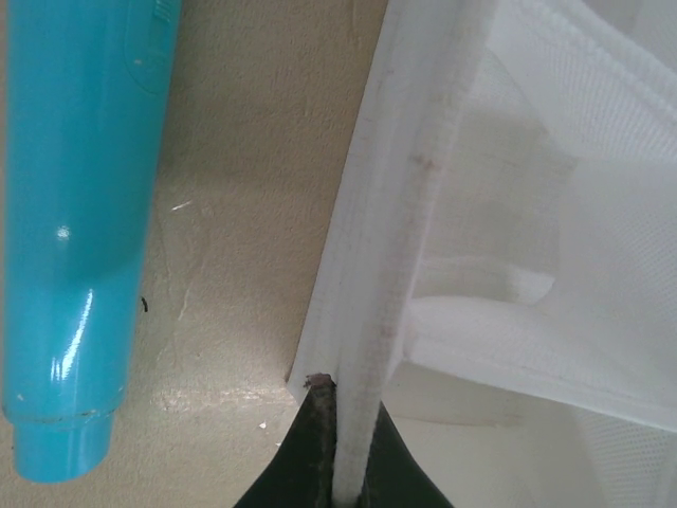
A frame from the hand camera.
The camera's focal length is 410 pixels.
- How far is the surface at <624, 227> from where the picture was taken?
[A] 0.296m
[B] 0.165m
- [B]
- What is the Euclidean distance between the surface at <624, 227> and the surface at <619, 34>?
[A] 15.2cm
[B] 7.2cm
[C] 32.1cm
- [B]
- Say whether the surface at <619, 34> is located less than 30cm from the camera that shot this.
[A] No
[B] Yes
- [B]
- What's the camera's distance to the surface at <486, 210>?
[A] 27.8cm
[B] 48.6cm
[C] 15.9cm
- [C]
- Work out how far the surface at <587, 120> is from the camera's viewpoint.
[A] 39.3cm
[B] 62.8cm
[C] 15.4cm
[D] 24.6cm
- [C]
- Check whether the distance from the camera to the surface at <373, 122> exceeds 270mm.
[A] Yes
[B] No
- [B]
